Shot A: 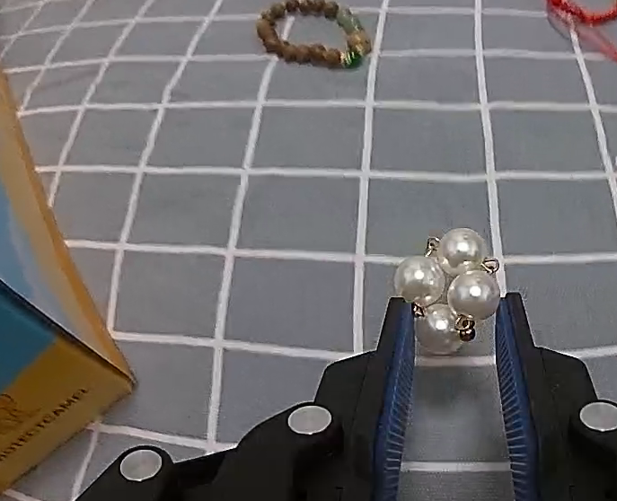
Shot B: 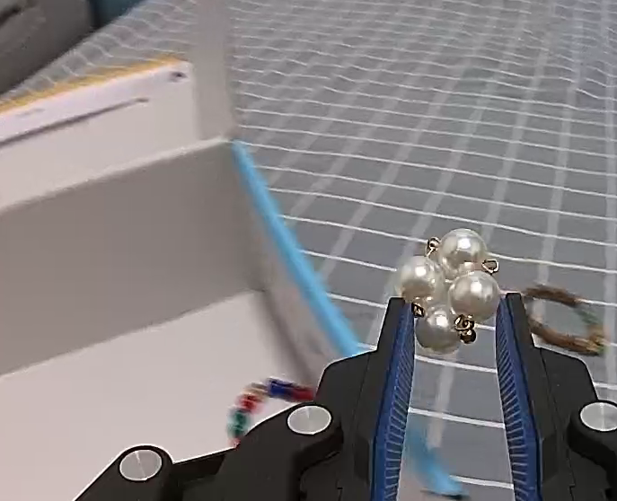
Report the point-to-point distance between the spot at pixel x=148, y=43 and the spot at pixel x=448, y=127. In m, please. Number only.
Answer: 0.547
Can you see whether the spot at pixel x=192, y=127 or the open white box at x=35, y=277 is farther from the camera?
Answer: spot at pixel x=192, y=127
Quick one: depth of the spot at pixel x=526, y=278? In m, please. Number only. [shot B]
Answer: 0.371
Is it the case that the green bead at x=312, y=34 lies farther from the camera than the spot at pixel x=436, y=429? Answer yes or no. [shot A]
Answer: Yes.
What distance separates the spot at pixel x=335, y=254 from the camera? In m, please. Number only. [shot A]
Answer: 0.204
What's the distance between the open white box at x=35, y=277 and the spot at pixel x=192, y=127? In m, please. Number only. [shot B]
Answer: 0.258
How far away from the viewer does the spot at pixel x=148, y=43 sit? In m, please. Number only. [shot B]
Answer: 0.843
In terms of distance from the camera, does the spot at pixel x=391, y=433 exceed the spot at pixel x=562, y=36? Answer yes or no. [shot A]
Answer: No.
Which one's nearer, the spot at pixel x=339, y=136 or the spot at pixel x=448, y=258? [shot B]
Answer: spot at pixel x=448, y=258
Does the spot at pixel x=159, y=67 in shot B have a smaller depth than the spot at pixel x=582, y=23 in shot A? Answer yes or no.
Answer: No.
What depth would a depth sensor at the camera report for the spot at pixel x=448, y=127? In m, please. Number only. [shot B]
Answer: 0.559
